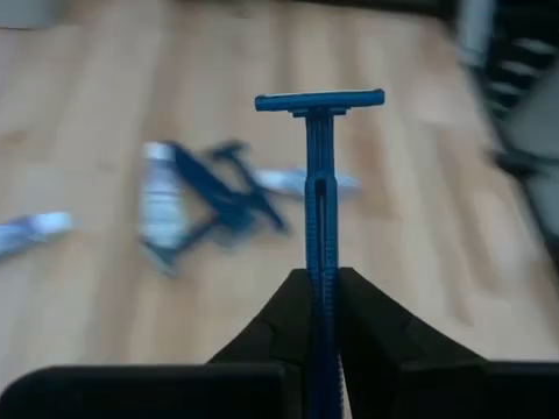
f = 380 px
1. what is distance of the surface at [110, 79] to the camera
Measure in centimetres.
42.3 cm.
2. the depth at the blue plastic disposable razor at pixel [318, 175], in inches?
4.0 in.
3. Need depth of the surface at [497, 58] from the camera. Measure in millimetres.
592 mm.
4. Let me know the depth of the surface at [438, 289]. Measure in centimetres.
32.2 cm.
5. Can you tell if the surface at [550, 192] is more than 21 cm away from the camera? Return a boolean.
True
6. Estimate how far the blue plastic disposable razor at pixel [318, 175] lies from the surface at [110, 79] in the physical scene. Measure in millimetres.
401 mm.
